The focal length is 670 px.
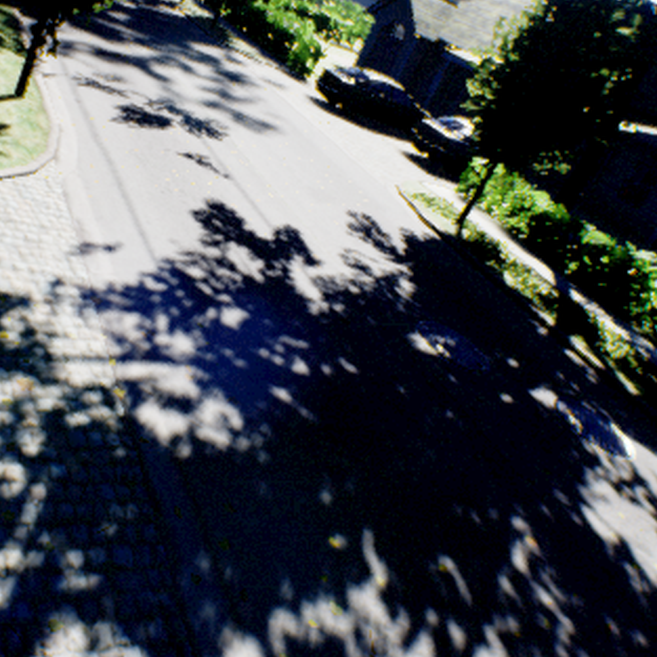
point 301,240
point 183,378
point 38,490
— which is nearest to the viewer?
point 38,490

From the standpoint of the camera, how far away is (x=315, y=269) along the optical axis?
10812 millimetres

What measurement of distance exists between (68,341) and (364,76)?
765 inches

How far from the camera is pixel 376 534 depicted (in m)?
6.57

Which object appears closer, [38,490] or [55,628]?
[55,628]

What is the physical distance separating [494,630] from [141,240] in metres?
5.76

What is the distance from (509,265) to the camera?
15.7 m

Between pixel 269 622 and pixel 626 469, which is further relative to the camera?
pixel 626 469

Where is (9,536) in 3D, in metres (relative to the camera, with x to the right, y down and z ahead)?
(-2.14, 1.36, 4.53)

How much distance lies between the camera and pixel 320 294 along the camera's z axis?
1010 cm

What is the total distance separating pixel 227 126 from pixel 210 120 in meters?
0.44

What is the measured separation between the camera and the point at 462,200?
64.0ft

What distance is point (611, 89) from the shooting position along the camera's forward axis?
527 inches

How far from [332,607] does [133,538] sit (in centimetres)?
161

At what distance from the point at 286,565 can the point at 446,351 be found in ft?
17.9

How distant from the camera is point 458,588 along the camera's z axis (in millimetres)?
6563

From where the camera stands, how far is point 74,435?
5.53 meters

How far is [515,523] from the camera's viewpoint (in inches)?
308

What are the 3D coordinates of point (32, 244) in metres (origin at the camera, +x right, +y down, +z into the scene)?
(-3.48, -0.97, 7.41)

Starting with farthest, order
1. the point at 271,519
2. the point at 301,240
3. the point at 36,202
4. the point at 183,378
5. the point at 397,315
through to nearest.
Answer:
the point at 301,240 > the point at 397,315 > the point at 36,202 > the point at 183,378 > the point at 271,519

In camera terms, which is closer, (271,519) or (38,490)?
(38,490)

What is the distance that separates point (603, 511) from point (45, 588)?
6.64m

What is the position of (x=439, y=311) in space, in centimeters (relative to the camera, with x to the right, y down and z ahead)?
(176, -38, 1180)
